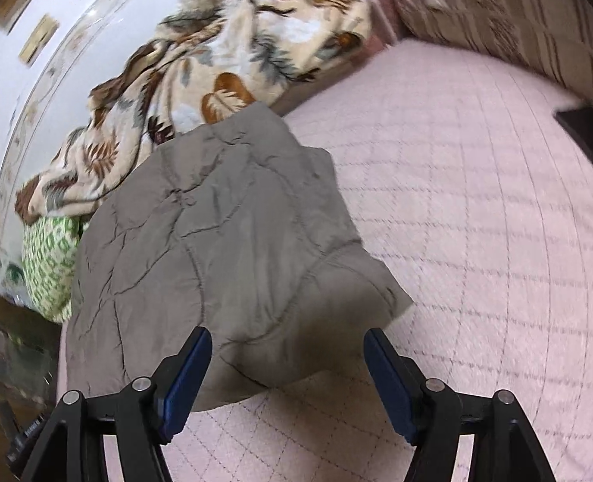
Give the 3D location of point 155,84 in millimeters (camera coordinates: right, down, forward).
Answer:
(-282, -327, 418)

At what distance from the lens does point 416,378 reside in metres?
0.071

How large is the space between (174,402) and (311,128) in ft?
1.270

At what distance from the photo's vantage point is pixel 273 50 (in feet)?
1.207

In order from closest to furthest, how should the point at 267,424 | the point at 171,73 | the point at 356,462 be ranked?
the point at 356,462
the point at 267,424
the point at 171,73

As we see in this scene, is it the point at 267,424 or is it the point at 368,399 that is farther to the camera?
the point at 267,424

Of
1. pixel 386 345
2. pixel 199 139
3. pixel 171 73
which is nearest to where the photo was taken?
pixel 386 345

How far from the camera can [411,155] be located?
243mm

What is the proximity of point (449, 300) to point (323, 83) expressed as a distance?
0.439m

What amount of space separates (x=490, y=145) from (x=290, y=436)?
0.320m

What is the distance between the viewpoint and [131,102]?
0.434m

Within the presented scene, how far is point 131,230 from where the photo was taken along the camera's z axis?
0.263 m

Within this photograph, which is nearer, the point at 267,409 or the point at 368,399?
the point at 368,399

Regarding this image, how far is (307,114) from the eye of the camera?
41.5 cm

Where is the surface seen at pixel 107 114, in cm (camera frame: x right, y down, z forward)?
(-48.9, -34.7, 50.7)

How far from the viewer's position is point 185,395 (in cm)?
7.1

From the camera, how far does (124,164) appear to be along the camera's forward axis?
1.502ft

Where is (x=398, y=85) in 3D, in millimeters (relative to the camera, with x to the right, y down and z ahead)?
(152, -234, 325)

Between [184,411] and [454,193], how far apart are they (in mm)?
236

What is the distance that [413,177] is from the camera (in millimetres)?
229

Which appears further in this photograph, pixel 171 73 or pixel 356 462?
pixel 171 73

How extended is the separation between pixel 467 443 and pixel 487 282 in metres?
0.109
